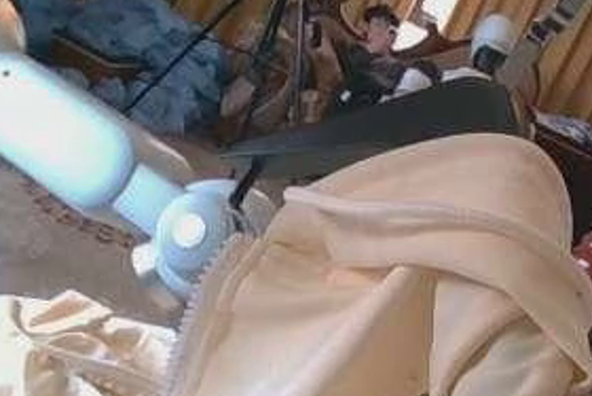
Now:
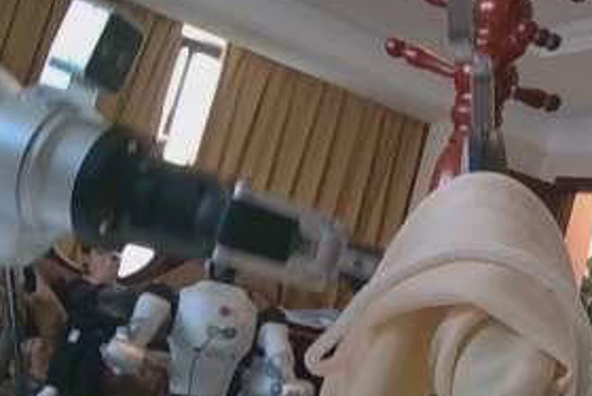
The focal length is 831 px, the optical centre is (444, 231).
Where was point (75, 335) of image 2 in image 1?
[346, 95]
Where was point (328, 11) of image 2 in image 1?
out of view
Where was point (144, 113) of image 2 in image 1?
out of view
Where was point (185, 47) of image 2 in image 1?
out of view
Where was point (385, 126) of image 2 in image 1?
out of view
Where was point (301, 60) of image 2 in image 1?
out of view
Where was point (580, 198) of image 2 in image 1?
out of view
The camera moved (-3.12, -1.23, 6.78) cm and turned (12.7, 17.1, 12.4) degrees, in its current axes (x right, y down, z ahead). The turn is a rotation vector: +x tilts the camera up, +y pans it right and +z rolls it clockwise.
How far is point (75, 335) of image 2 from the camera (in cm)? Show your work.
Match in image 1: (346, 95)
Lens distortion: small
With the camera's turn undone = (346, 95) rotated by (-12.7, -17.1, -12.4) degrees = (71, 331)
Parallax in x = 71 − 75 = -4 px, too small to triangulate
Estimated depth ≈ 345.2 cm
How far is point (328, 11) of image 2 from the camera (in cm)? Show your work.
Match in image 1: out of view, so can't triangulate
Estimated depth ≈ 474.5 cm
